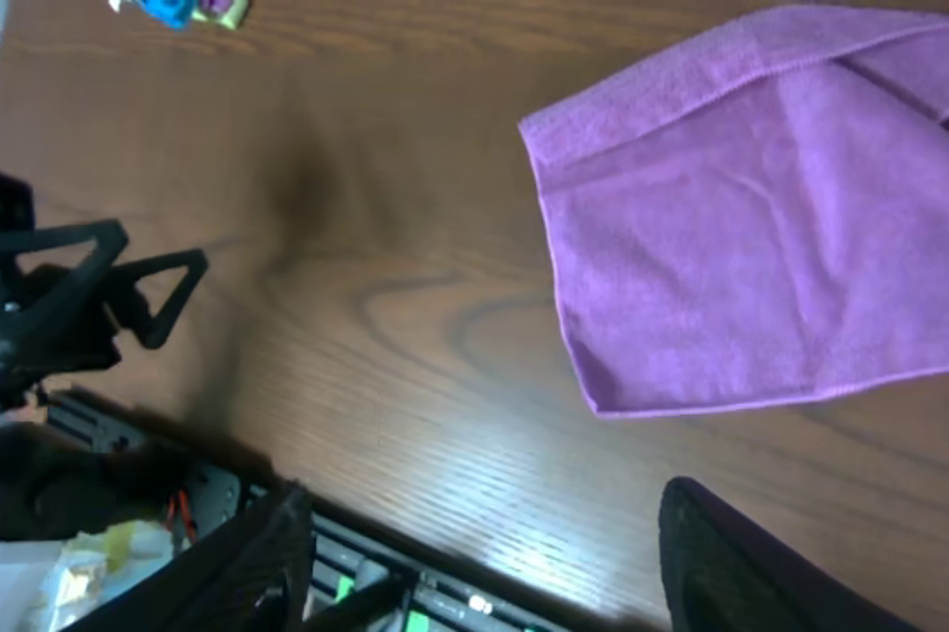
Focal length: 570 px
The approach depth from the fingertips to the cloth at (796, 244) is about 0.259 m.
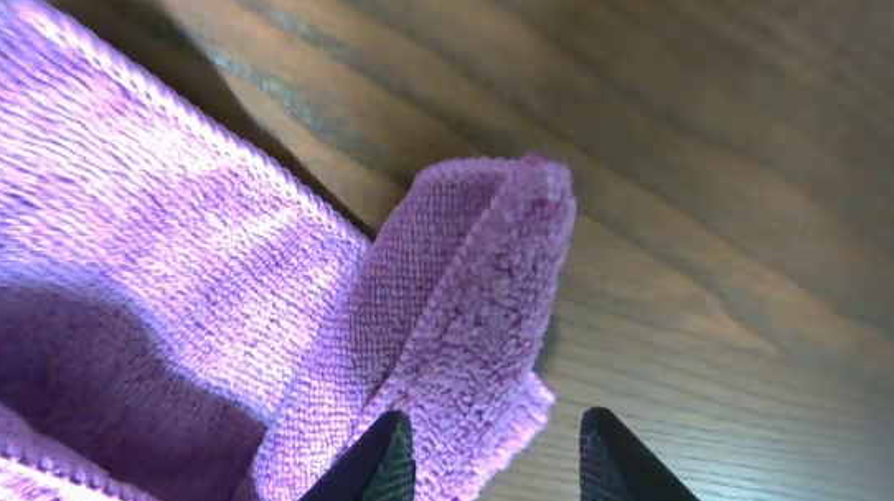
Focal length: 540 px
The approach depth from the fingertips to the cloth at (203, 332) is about 0.029 m.
